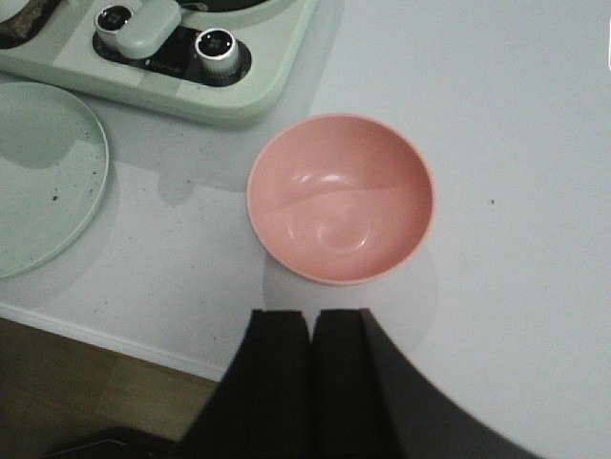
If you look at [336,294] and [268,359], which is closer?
[268,359]

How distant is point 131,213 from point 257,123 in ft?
0.446

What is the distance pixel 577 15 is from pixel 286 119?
31.7cm

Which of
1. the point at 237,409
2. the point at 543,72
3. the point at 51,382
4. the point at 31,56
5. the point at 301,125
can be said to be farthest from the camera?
the point at 51,382

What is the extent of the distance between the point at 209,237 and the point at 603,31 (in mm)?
436

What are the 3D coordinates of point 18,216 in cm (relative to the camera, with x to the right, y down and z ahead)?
(-23.2, -0.1, 38.8)

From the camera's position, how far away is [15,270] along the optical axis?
14.41 inches

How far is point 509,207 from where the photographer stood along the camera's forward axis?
395 mm

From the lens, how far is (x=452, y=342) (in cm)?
35.3

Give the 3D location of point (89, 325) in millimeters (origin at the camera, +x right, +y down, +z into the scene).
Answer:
(-161, 81, 358)

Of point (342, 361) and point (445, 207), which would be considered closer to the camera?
point (342, 361)

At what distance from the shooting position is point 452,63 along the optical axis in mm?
457

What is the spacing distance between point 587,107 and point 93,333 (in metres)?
0.466

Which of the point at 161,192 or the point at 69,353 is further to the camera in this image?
the point at 69,353

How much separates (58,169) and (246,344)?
373 mm

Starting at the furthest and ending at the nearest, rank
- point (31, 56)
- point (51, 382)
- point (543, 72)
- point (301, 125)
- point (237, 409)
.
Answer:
point (51, 382), point (543, 72), point (31, 56), point (301, 125), point (237, 409)

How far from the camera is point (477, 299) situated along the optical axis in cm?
36.5

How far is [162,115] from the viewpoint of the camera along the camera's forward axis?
43.2 cm

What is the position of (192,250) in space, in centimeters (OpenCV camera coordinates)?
(-9.0, 2.6, 38.3)

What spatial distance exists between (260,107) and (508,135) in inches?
8.80

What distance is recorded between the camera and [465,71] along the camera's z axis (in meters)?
0.453

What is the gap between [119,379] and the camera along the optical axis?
1.101 metres

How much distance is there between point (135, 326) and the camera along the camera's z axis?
1.174ft
